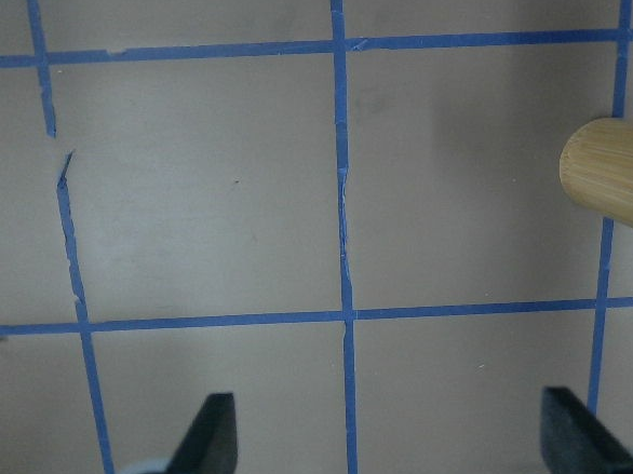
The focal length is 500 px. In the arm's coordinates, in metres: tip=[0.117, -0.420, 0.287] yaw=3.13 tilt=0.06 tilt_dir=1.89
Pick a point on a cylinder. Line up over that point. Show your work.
Cylinder: pixel (627, 183)
Spot straight below the gripper: (355, 229)
Offset right in the picture ~ 0.182 m
Offset up in the picture ~ 0.047 m
Picture right, in the arm's axes = (cos(yaw), sin(yaw)) = (cos(3.13), sin(3.13)) = (-1.000, 0.012)
Picture up, in the arm's axes = (-sin(yaw), cos(yaw)) = (-0.012, -1.000)
Move = offset right * picture right + offset up * picture up = 0.182 * (-1.000, 0.012) + 0.047 * (-0.012, -1.000) = (-0.183, -0.045) m
Target = tip + move = (0.117, -0.420) + (-0.183, -0.045) = (-0.066, -0.465) m
Distance to move = sqrt((-0.183)**2 + (-0.045)**2) = 0.188 m
Already lined up (within 0.02 m)? 0.188 >= 0.02, so no
